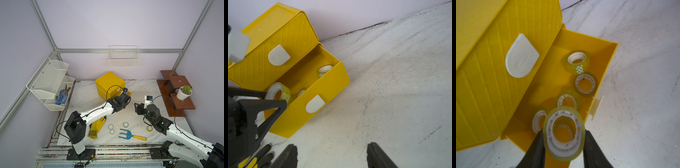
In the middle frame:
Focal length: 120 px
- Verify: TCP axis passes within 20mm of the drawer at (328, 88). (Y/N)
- N
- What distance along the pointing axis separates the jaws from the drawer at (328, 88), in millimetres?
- roughly 151mm
